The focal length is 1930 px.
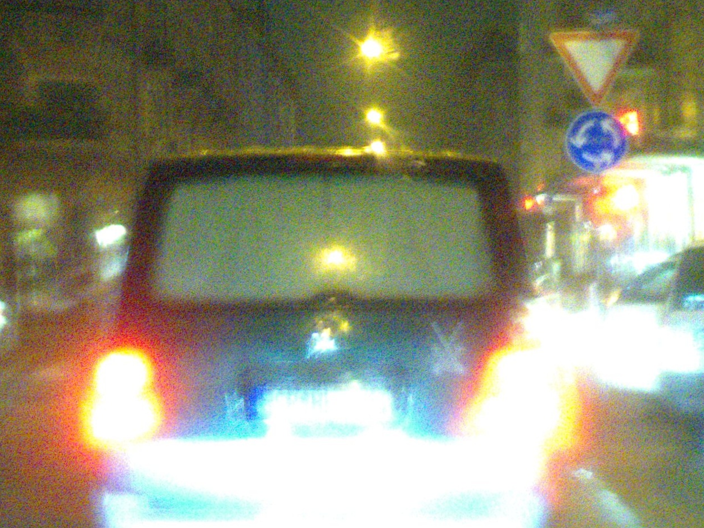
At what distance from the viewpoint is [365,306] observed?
749 centimetres

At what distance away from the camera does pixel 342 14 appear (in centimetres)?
756

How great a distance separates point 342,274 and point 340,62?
82 cm

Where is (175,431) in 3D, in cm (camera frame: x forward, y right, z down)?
(749, -69, 64)

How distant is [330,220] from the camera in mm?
7580

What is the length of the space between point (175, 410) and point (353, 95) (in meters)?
1.39

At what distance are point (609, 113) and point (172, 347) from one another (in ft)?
37.4

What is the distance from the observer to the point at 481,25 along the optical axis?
18377 mm

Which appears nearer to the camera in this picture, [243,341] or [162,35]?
[243,341]

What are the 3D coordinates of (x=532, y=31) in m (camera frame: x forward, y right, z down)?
(18.38, 1.72, -2.21)

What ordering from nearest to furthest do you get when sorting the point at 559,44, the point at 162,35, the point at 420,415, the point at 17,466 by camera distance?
the point at 420,415, the point at 17,466, the point at 559,44, the point at 162,35

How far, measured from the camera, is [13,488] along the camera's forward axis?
492 inches

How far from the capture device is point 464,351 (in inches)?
296

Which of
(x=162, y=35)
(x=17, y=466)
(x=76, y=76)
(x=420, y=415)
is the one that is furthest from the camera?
(x=162, y=35)

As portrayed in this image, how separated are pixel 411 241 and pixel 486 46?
11129mm

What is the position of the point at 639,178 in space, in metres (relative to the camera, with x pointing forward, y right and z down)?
(18.36, 2.75, -0.81)

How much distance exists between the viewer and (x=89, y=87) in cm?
5313

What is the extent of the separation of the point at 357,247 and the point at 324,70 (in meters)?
0.70

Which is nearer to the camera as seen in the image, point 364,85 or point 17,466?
point 364,85

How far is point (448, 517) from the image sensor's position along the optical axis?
24.2 ft

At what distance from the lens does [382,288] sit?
296 inches

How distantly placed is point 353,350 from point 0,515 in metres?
4.46
